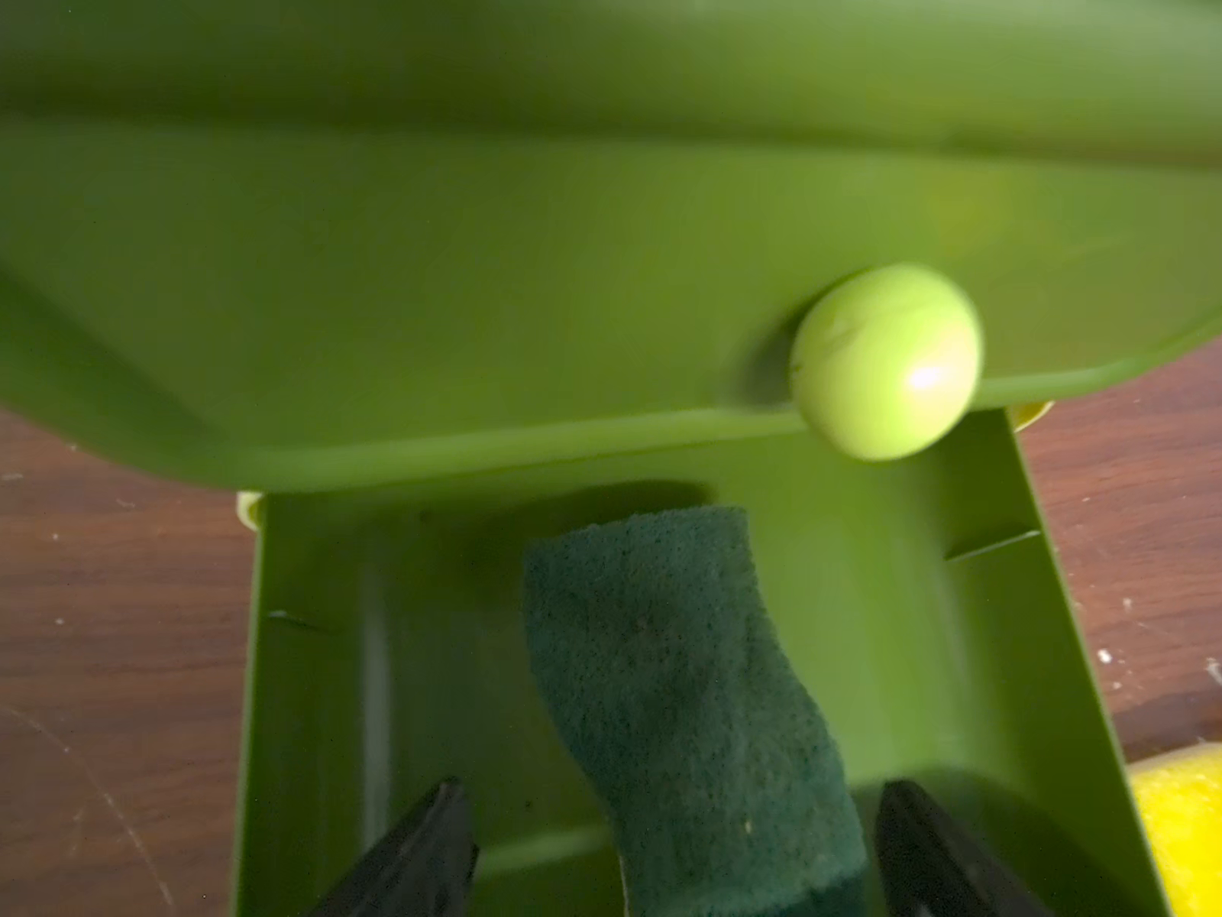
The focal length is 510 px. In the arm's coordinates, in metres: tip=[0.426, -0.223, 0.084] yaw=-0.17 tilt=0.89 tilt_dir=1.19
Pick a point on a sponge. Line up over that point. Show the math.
Sponge: at (676, 674)
Going straight down, the gripper lands at: (641, 766)
Offset right in the picture ≈ 0.008 m
Offset up in the picture ≈ 0.019 m
Picture right, in the arm's axes = (cos(yaw), sin(yaw)) = (cos(-0.17), sin(-0.17)) = (0.986, -0.169)
Picture up, in the arm's axes = (-sin(yaw), cos(yaw)) = (0.169, 0.986)
Move = offset right * picture right + offset up * picture up = 0.008 * (0.986, -0.169) + 0.019 * (0.169, 0.986) = (0.011, 0.017) m
Goal = tip + move = (0.426, -0.223) + (0.011, 0.017) = (0.437, -0.206) m
Length of the move = sqrt(0.011^2 + 0.017^2) = 0.02025 m
Lined up to begin with (within 0.02 m)? 0.02025 >= 0.02, so no
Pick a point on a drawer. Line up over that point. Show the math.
Drawer: at (970, 636)
Going straight down, the gripper lands at: (641, 766)
Offset right in the picture ≈ 0.112 m
Offset up in the picture ≈ 0.032 m
Picture right, in the arm's axes = (cos(yaw), sin(yaw)) = (cos(-0.17), sin(-0.17)) = (0.986, -0.169)
Picture up, in the arm's axes = (-sin(yaw), cos(yaw)) = (0.169, 0.986)
Move = offset right * picture right + offset up * picture up = 0.112 * (0.986, -0.169) + 0.032 * (0.169, 0.986) = (0.116, 0.013) m
Goal = tip + move = (0.426, -0.223) + (0.116, 0.013) = (0.542, -0.210) m
Length of the move = sqrt(0.116^2 + 0.013^2) = 0.117 m
Lined up to begin with (within 0.02 m)? 0.117 >= 0.02, so no
